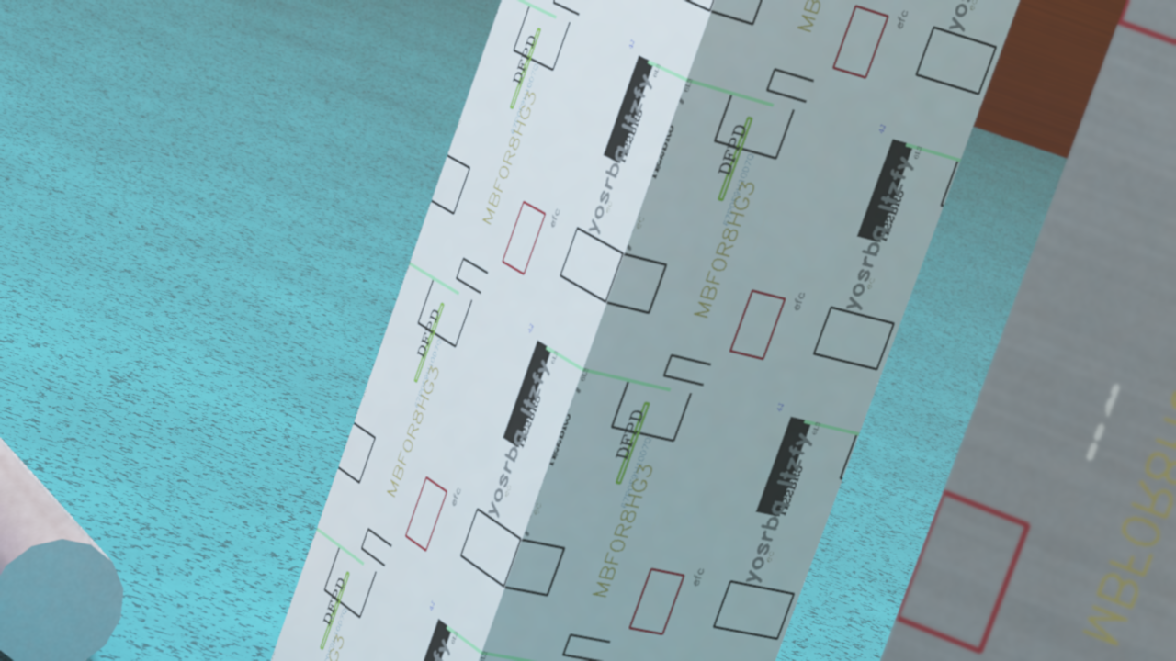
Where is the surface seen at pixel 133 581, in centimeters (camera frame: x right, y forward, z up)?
(-9.7, 84.3, -5.4)

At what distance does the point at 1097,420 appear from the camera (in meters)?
0.46

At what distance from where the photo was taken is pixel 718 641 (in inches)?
30.08

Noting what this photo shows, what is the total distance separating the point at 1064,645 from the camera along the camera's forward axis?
0.46 m

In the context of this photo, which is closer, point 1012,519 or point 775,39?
point 1012,519

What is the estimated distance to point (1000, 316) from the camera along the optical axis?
6.309 ft

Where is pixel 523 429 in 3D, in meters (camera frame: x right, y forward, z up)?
(-0.012, 0.738, -0.019)

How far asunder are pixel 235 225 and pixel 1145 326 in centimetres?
92.9

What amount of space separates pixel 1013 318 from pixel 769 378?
0.29 m

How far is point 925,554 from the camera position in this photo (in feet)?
1.53

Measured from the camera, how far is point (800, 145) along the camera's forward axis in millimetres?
737

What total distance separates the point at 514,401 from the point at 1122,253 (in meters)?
0.29

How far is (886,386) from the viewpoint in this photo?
154.2 cm

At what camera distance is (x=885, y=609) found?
1102 mm

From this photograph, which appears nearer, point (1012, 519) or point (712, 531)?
point (1012, 519)

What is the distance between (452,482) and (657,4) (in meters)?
0.10

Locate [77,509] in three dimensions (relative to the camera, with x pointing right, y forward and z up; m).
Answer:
(-0.115, 0.888, -0.041)

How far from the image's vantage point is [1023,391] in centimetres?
46.2

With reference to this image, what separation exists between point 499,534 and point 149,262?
0.52 meters

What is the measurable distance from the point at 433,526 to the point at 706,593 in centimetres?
5.4
